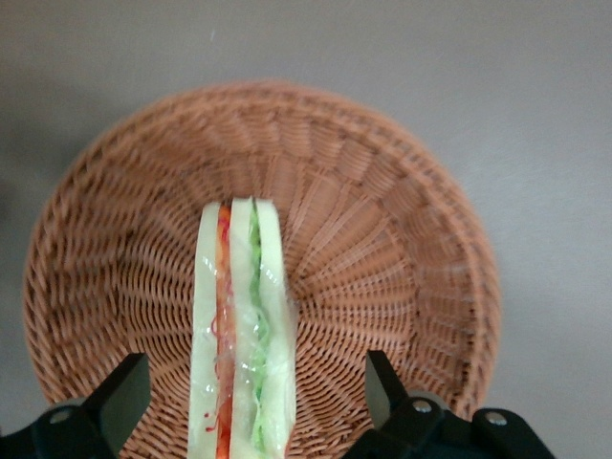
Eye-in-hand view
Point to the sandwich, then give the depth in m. 241,330, 0.20 m
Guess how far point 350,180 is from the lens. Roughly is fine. 0.25 m
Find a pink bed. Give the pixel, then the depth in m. I can't find the pink bed in this picture.
